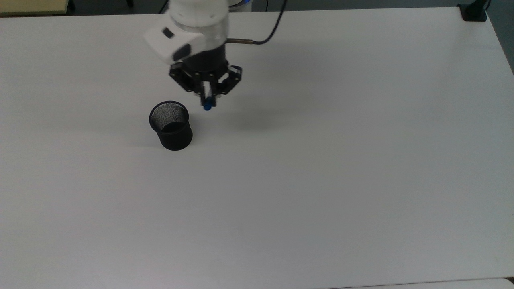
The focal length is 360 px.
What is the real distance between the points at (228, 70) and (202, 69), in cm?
6.2
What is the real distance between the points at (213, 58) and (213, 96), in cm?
12.4
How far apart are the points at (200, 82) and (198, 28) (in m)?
0.166
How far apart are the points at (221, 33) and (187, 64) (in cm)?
9.1
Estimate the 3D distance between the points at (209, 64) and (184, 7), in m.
0.115
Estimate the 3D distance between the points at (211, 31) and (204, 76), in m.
0.135
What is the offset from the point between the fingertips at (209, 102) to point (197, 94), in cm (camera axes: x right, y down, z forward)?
-1.9, -1.2, -2.9
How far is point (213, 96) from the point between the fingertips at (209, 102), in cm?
3.9
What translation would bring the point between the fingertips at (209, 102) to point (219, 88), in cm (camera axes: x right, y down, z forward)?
2.7, -2.0, -4.8
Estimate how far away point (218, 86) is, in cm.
68.8
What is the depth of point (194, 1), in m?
0.474
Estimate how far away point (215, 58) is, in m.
0.585
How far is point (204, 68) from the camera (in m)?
0.593
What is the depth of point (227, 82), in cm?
66.6
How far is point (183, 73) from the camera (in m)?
0.657
